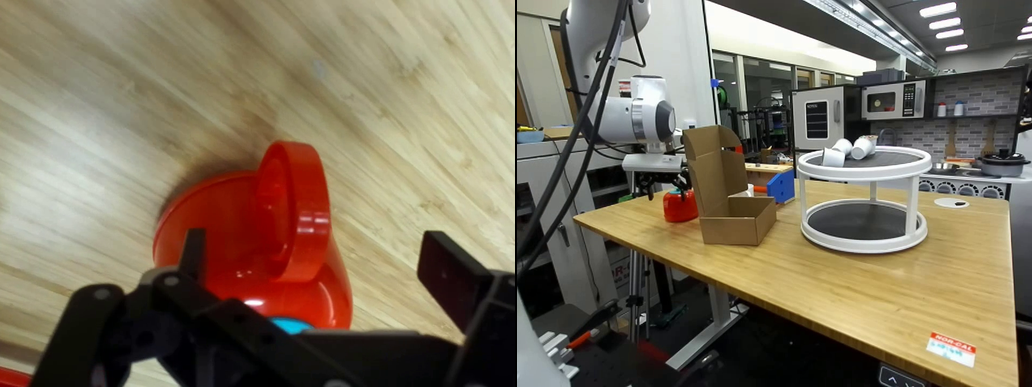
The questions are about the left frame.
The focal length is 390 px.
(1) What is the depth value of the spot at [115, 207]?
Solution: approx. 22.4 centimeters
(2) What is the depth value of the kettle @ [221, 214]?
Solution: approx. 19.1 centimeters
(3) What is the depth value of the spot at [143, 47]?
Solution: approx. 17.5 centimeters
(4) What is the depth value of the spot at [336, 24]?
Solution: approx. 18.4 centimeters
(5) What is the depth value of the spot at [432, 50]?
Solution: approx. 19.9 centimeters
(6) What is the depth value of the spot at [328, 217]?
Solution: approx. 14.9 centimeters
